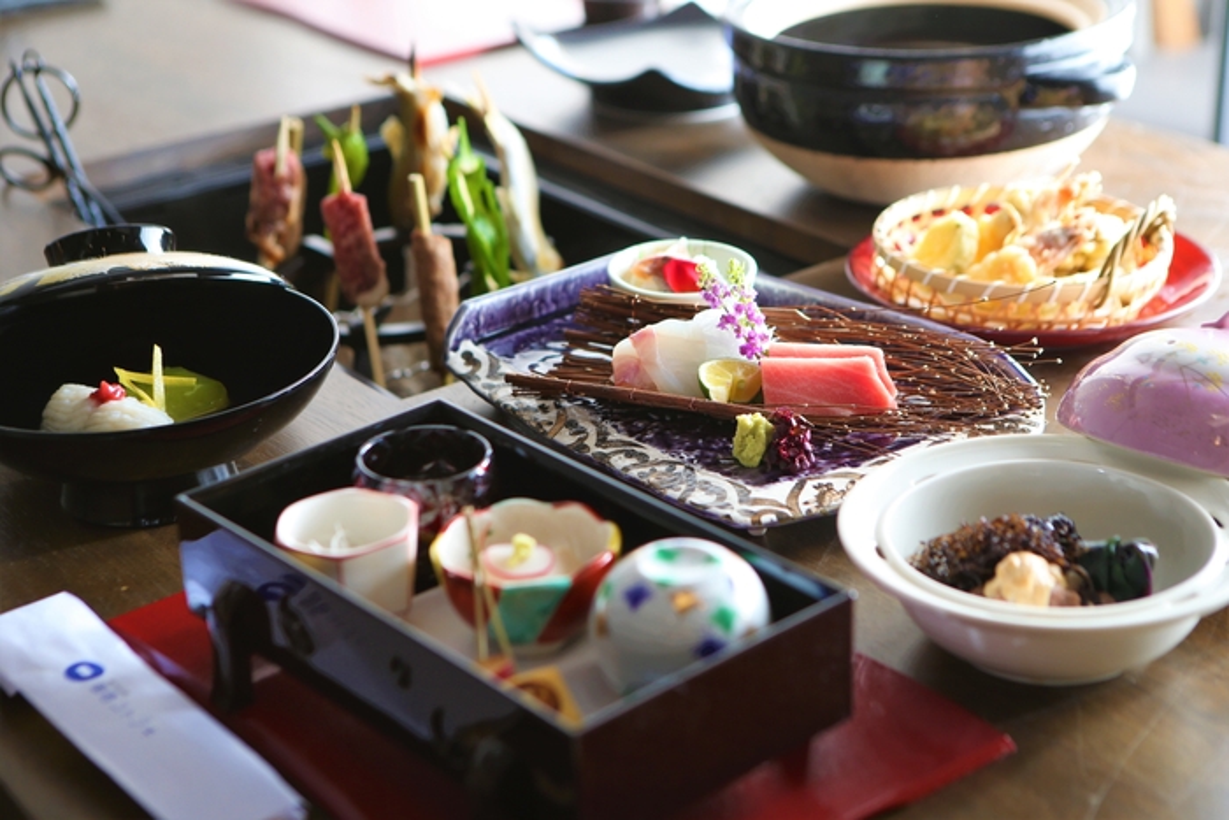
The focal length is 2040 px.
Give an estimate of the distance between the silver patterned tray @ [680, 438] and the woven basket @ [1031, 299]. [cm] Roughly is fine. Around 21 centimeters.
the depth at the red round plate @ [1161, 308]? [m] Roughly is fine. Around 1.06 meters.
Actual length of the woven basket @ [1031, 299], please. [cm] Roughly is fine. Around 15 centimeters.
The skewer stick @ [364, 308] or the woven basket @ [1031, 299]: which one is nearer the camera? The woven basket.
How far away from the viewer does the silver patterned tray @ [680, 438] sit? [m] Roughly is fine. Around 0.95 meters.
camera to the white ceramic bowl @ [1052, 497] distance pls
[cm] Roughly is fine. Around 85 centimeters.
